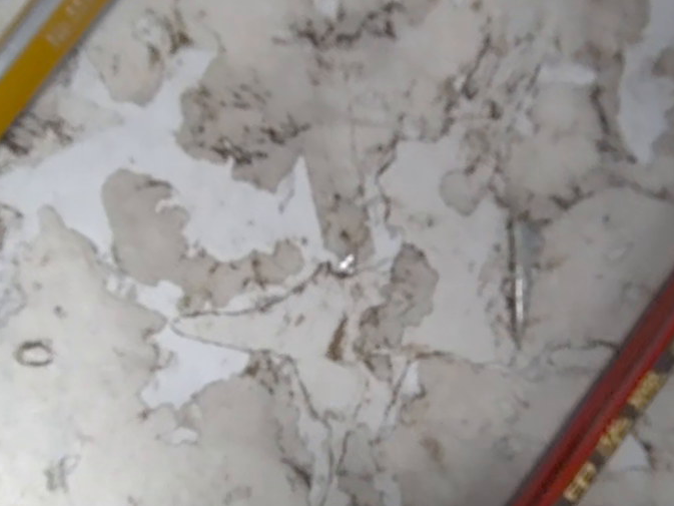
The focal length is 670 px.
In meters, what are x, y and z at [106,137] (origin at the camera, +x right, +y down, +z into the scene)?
(-0.032, -0.015, 0.096)

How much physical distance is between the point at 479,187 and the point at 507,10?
0.91 inches

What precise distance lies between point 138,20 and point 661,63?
0.240 feet

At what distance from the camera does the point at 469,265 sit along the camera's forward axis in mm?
96

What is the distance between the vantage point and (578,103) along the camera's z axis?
97 millimetres

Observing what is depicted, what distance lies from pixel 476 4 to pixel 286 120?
30 millimetres

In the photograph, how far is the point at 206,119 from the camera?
0.317ft

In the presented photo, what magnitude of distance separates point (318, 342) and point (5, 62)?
55 millimetres

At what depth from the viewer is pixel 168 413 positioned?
0.10 m

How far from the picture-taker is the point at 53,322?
9.5 cm

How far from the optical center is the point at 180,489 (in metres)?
0.09

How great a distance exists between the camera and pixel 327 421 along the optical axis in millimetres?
95

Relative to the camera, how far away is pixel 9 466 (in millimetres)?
94

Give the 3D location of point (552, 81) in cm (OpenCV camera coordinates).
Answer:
(3.0, -2.2, 9.7)

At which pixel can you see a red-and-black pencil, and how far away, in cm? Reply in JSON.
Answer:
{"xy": [670, 351], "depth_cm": 9.2}
